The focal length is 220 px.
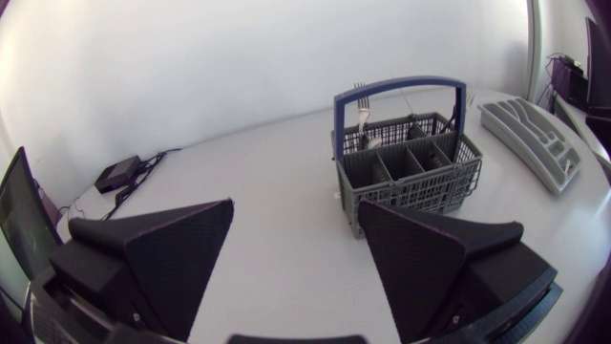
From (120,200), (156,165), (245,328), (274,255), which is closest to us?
(245,328)

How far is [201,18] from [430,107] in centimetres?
76.4

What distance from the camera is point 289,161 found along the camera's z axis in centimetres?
52.6

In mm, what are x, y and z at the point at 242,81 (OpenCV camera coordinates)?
(-169, -235, 642)

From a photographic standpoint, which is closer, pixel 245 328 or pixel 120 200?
pixel 245 328

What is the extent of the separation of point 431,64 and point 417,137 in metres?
0.52

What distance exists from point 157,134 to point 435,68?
3.594 ft

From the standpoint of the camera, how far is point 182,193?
0.52 meters

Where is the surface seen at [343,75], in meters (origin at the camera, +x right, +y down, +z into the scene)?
(0.152, -0.261, 0.662)

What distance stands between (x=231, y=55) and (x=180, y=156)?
0.38 metres

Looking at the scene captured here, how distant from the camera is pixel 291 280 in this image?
28.7cm

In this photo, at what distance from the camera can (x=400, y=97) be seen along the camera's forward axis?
0.68 meters

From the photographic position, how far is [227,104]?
2.225 ft

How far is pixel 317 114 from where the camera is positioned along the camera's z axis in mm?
702

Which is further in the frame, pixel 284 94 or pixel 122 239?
pixel 284 94

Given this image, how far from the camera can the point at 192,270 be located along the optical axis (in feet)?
0.21

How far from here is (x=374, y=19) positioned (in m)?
0.56

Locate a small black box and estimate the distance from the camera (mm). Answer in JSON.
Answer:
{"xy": [120, 174], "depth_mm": 593}
